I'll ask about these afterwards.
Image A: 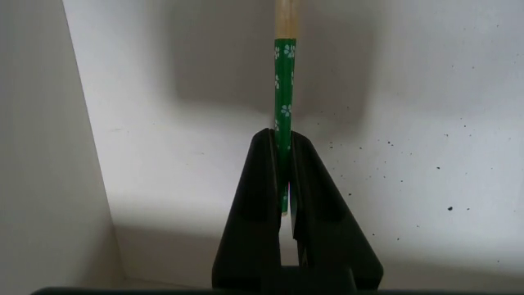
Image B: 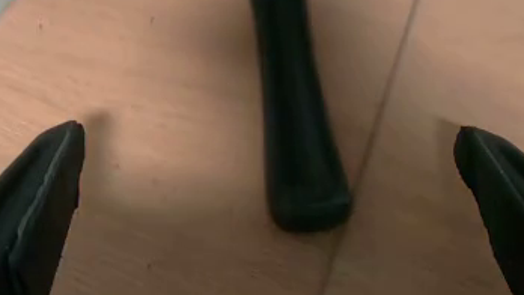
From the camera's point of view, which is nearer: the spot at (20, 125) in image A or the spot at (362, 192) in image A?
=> spot at (20, 125) in image A
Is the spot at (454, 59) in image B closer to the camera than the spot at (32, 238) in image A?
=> No.
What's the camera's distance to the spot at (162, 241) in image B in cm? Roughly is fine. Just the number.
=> 15
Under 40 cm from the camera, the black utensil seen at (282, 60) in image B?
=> Yes.
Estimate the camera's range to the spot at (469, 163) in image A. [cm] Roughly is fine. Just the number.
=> 15
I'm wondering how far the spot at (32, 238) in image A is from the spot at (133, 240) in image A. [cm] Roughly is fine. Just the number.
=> 7
